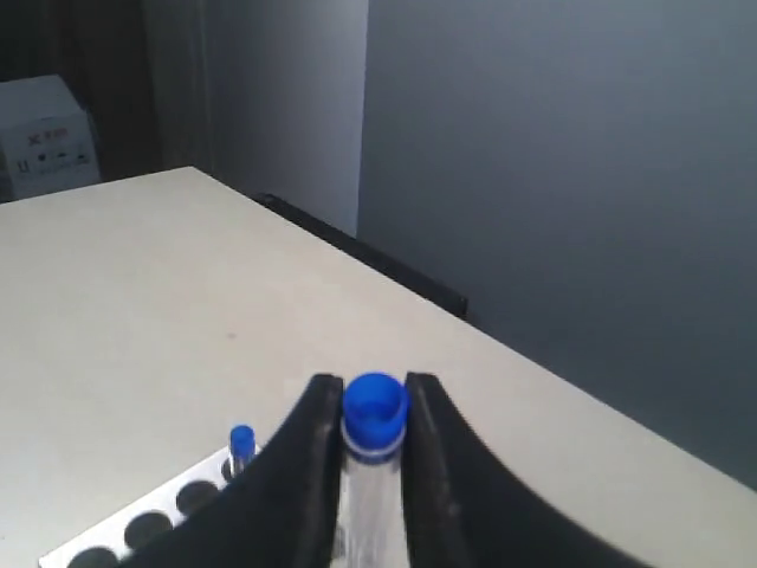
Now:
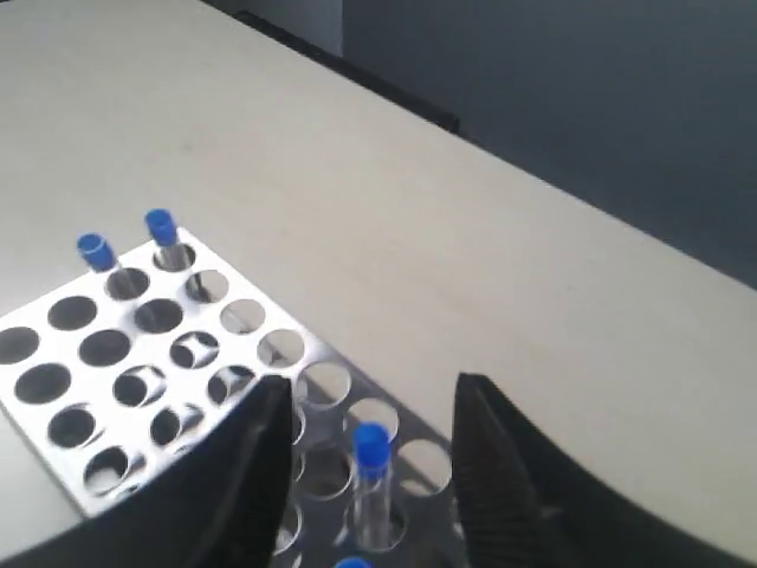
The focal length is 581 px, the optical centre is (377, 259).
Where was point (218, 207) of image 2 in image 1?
[258, 400]
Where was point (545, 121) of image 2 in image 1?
[552, 308]
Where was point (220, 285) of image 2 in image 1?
hidden
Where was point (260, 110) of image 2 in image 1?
[296, 301]
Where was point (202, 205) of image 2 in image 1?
[244, 397]
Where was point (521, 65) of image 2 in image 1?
[526, 257]
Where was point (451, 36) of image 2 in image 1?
[460, 228]
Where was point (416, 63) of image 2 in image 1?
[428, 248]
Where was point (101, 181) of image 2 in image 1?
[148, 371]
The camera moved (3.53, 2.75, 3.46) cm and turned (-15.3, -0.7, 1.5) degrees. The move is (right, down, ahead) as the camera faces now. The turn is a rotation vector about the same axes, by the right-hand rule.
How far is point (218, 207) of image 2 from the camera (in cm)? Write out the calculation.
Match in image 1: (258, 400)
Lens distortion: small
Without the rotation = (258, 400) rotated by (15.3, 0.7, -1.5) degrees = (270, 245)
Shift in x = 270 − 218 = 52 px
Pixels from centre = 270 − 377 = -107 px
Depth = (focal length × move right − pixels from centre × move ahead) ÷ shift = (581 × 3.53 − (-107) × 3.46) ÷ 52 = (2050.93 − (-370.22)) ÷ 52 = 2421.15 ÷ 52 = 46.6 cm
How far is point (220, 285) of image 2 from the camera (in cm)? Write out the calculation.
Match in image 1: hidden, so can't triangulate
Depth by eye ≈ 28.3 cm
